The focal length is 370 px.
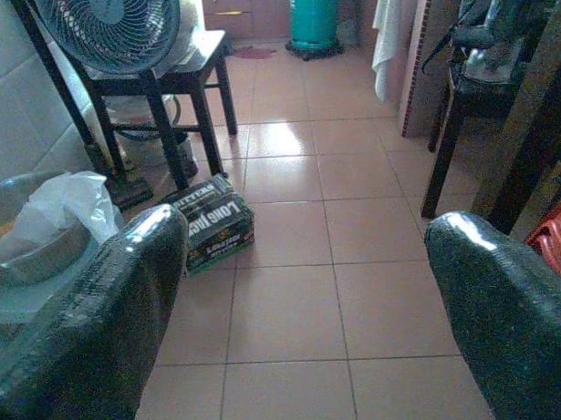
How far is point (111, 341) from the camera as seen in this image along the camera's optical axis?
62 millimetres

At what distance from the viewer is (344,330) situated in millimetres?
883

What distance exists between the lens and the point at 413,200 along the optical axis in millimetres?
1190

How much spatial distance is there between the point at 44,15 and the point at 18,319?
0.56m

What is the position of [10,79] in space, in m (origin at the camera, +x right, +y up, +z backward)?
(-0.676, 0.326, -0.911)

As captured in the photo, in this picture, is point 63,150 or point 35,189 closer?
point 35,189

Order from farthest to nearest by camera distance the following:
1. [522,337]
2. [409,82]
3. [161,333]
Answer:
[409,82], [161,333], [522,337]

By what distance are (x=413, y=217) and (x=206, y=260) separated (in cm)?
63.2

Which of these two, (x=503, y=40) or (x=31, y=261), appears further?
(x=503, y=40)

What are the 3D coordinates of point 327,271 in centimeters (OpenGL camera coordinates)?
(12.6, -16.8, -100.7)

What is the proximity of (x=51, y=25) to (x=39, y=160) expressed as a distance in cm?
47.3

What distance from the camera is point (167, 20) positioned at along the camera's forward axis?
2.232 ft

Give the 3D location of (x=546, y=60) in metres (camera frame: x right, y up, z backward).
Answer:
(0.376, 0.211, -0.521)

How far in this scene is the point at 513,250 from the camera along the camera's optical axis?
0.07m

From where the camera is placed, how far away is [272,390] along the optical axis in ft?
2.62

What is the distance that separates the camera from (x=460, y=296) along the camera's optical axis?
0.08 meters

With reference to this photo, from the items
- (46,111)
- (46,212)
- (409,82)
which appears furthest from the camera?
(409,82)

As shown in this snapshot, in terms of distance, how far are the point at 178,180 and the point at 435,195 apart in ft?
2.44

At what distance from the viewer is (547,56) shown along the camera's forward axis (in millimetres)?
518

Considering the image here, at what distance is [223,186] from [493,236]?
99.2cm

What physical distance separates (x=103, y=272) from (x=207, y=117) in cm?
115.0

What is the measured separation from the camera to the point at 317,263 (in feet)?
3.38
